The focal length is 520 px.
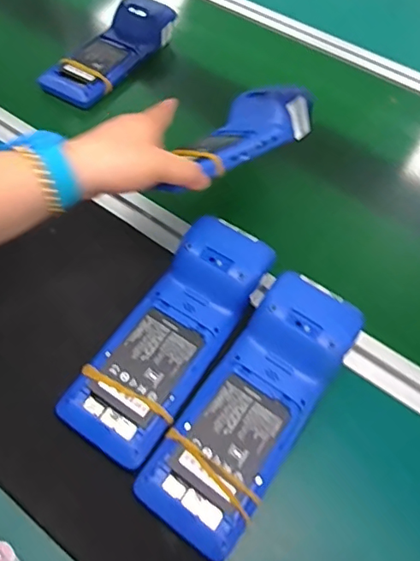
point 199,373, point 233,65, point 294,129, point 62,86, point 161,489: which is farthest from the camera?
point 233,65

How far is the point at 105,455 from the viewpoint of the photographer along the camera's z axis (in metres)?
0.405

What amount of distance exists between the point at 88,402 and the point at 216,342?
0.117m

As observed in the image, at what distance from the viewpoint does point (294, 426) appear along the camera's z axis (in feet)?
1.398

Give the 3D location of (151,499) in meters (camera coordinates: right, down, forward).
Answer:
(-0.042, 0.155, 0.388)

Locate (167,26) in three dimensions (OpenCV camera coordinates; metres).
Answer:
(-0.061, -0.362, 0.716)

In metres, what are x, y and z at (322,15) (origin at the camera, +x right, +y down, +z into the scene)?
(0.222, -0.521, 1.007)

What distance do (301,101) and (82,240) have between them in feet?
0.899

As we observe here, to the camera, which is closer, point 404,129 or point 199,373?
point 199,373

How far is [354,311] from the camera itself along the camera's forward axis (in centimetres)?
46.4

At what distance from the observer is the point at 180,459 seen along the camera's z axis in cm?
40.2

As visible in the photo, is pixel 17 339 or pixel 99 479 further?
pixel 17 339

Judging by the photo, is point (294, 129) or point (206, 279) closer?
point (206, 279)

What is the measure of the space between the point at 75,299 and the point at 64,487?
16.3cm

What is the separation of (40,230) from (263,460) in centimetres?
29.6

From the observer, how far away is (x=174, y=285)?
0.475 m

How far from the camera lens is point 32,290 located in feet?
1.583

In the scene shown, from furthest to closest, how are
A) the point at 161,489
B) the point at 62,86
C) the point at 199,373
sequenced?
the point at 62,86 → the point at 199,373 → the point at 161,489

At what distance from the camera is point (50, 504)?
1.283 ft

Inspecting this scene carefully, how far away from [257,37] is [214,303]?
1.603 ft

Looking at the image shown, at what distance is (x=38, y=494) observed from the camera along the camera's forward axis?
396 millimetres

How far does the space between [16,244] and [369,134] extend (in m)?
0.495

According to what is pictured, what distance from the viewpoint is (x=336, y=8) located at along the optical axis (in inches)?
38.98
